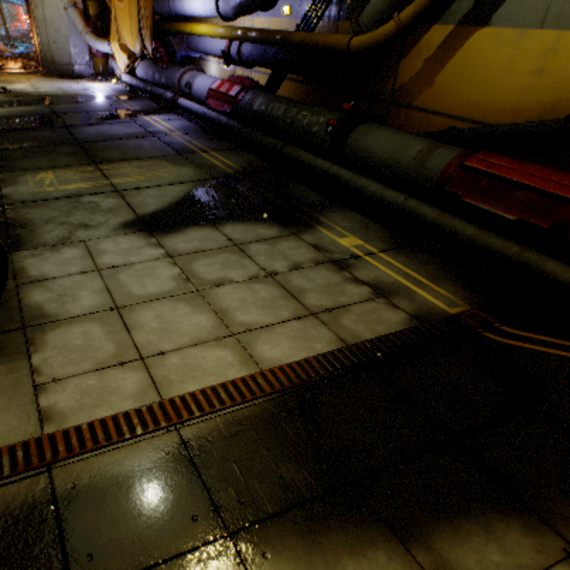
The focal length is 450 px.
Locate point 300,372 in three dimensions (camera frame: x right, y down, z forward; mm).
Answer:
(92, 632, 3202)

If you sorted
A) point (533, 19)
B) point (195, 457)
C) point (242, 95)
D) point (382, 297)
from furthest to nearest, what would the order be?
point (242, 95), point (533, 19), point (382, 297), point (195, 457)

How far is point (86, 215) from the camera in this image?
5.41 metres

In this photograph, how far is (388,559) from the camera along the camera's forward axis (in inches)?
82.8

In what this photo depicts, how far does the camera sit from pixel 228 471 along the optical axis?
241 cm

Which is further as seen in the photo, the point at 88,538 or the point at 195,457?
the point at 195,457

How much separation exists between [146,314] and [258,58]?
7.66 metres

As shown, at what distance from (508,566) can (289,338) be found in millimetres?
1952

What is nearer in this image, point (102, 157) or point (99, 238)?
point (99, 238)

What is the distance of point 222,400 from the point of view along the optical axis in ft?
9.40

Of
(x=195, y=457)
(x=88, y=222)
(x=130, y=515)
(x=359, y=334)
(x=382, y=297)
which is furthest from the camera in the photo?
(x=88, y=222)

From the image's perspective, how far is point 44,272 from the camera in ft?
13.5

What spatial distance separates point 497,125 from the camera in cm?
627

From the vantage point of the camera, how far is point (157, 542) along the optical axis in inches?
78.7

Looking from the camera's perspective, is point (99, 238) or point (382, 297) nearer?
point (382, 297)

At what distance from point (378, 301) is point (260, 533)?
98.6 inches

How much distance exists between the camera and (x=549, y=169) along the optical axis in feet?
16.5

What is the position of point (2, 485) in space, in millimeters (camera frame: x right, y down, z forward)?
(-1518, 1077, 2137)

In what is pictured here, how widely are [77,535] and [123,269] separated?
278 centimetres

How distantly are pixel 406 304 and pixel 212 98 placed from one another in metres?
8.10

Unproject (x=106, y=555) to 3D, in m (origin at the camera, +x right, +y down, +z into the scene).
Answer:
(-0.84, 1.27, 1.91)

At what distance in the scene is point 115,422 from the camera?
2.59 m

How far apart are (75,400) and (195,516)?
117 centimetres
